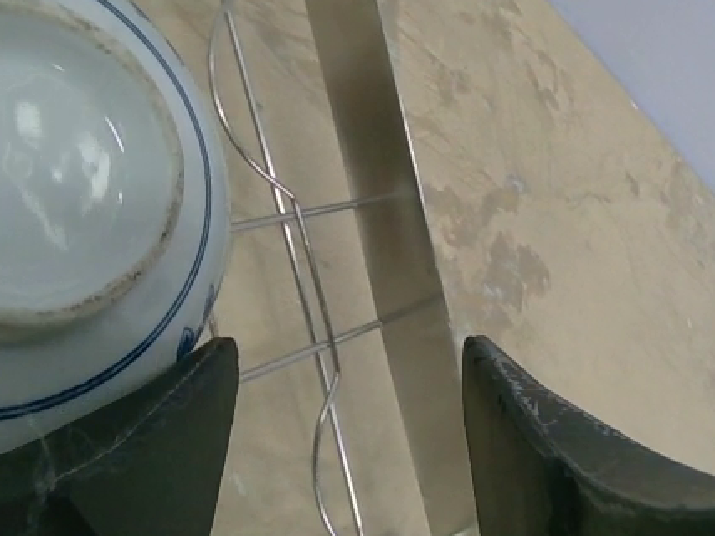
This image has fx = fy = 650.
Q: closest to cam between point <292, 280> and point <47, 164>?
(A) point <47, 164> (B) point <292, 280>
A: (A)
Q: camera distance: point <488, 432> less than point <635, 293>?
(A) Yes (B) No
A: (A)
Q: Depth reading at point <308, 262>?
(A) 51.7cm (B) 36.6cm (C) 26.0cm (D) 73.0cm
A: (C)
